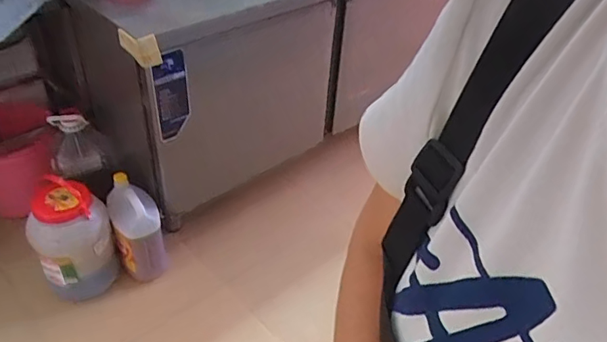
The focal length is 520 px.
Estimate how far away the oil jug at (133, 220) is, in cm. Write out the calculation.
Edges: (121, 171), (153, 280)
True size ≈ 34.6 cm
Size in pixels = √((153 - 121)² + (280 - 171)²) = 114 px
Distance = focal length · true size / size in pixels = 520 · 34.6 / 114 = 157.8 cm
